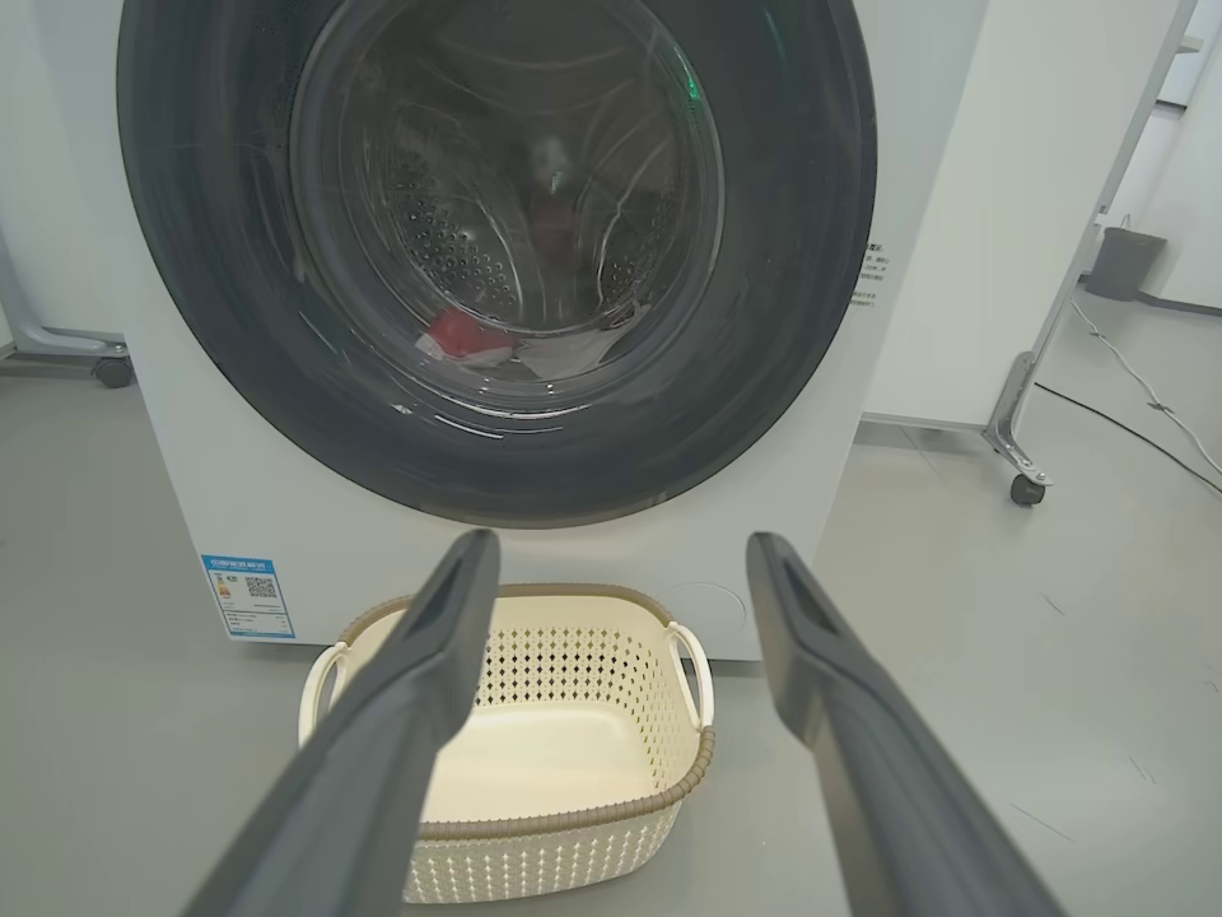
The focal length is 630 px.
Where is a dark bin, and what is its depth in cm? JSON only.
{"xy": [1128, 252], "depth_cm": 257.1}
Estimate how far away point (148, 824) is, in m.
0.48
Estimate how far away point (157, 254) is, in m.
0.40
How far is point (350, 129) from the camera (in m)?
0.42
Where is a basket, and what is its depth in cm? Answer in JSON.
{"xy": [568, 772], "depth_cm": 55.8}
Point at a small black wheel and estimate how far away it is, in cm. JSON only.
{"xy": [1026, 492], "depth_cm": 106.8}
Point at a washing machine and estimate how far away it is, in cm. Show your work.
Position in the image: (438, 361)
Edge pixels: (125, 329), (884, 329)
Span in pixels = 884 − 125 = 759 px
Real span ≈ 56.6 cm
Distance from the camera = focal length × real span ÷ span in pixels = 630 × 56.6 ÷ 759 = 47.0 cm
